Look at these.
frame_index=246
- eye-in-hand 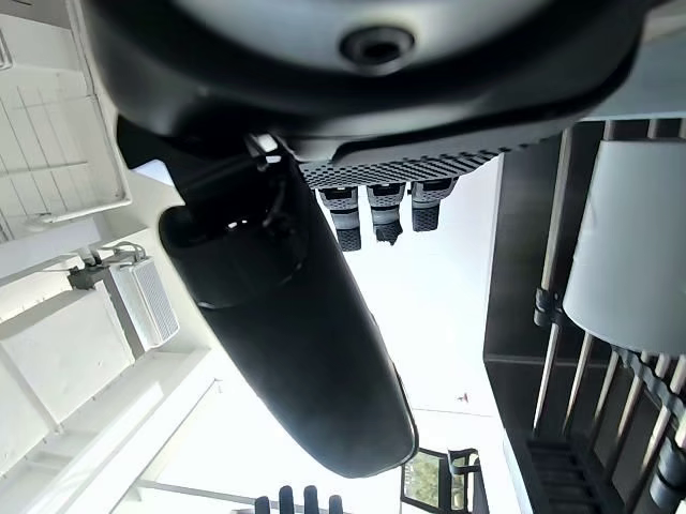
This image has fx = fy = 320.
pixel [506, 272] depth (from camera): 17 inches
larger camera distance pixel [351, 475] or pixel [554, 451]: pixel [554, 451]
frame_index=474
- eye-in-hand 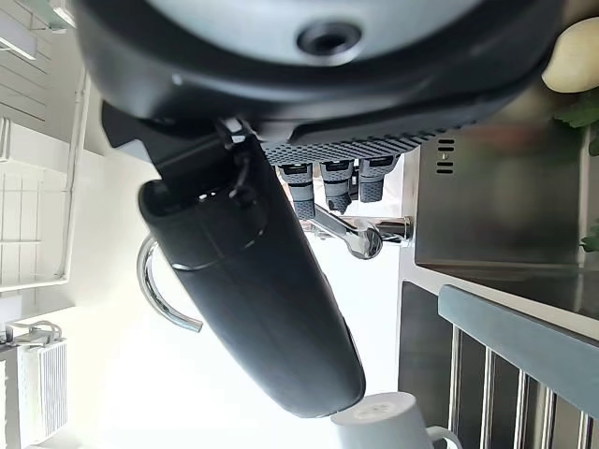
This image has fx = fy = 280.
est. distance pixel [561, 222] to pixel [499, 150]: 4 inches
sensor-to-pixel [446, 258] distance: 13 inches
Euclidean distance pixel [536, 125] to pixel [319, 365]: 16 inches
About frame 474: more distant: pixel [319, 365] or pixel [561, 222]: pixel [561, 222]
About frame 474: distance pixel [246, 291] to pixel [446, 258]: 13 inches
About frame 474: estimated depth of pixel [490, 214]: 13 inches
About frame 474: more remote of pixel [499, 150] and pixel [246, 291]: pixel [499, 150]
